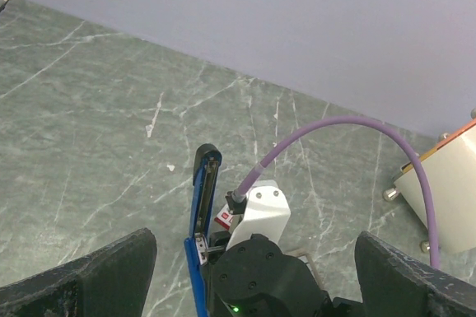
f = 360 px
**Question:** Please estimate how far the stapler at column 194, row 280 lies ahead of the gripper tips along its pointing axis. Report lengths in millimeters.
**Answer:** 136

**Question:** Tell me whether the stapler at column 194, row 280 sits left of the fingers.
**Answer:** Yes

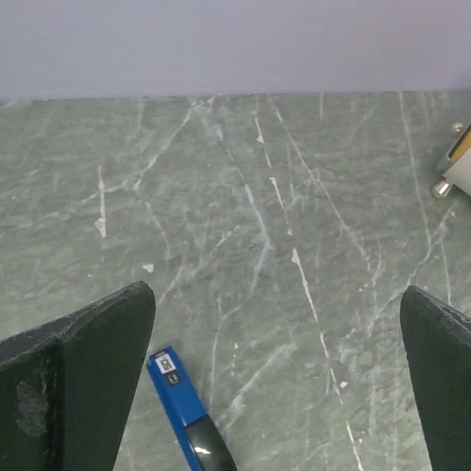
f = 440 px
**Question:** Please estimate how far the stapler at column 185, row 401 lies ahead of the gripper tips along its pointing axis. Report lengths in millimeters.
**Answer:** 57

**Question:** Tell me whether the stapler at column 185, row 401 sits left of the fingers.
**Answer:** Yes

